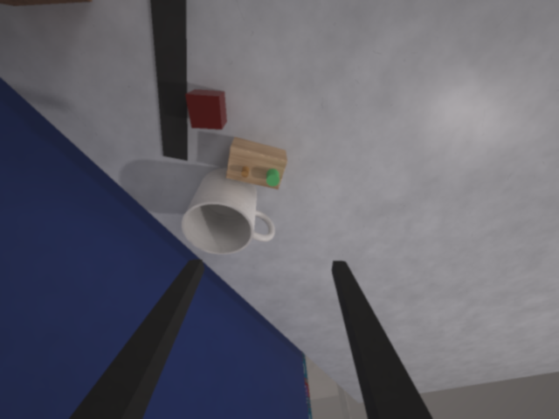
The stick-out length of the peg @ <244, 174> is 1.3cm.
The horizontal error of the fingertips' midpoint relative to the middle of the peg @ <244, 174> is 3.4cm.
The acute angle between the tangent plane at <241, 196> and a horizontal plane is 90°.
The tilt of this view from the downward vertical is 37°.
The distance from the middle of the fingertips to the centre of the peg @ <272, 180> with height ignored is 2.5cm.
